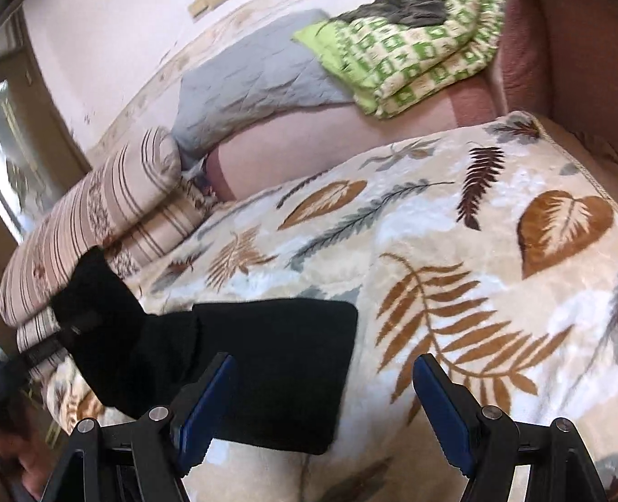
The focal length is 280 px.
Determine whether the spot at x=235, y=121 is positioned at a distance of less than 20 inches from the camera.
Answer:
Nope.
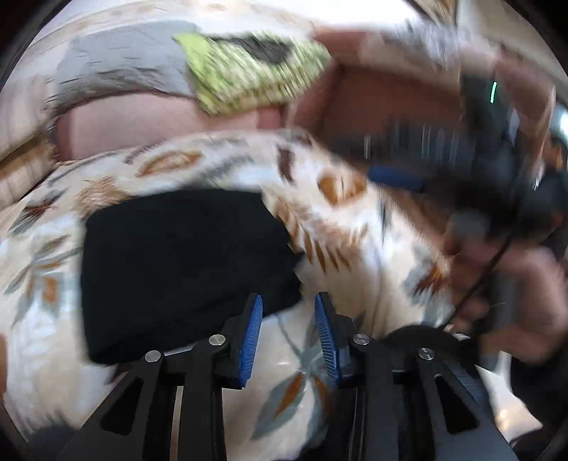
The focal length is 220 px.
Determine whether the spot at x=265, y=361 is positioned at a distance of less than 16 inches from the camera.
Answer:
Yep.
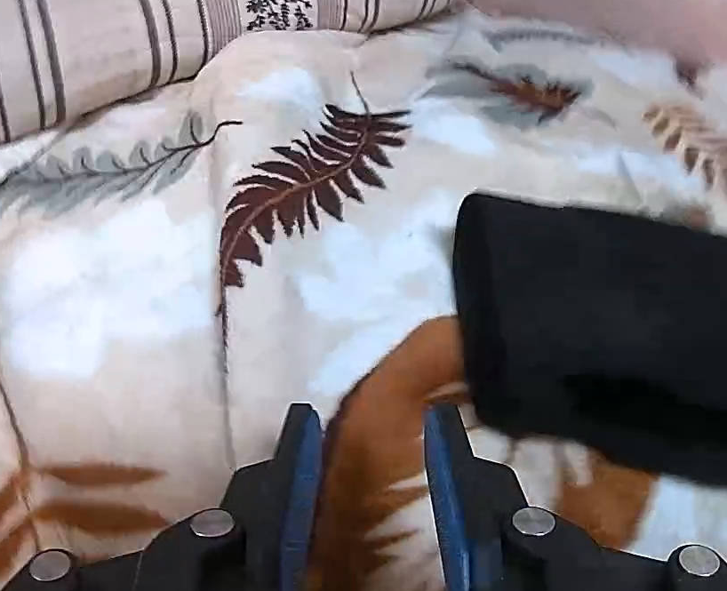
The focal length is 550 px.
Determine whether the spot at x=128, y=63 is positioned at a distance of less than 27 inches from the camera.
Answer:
Yep.
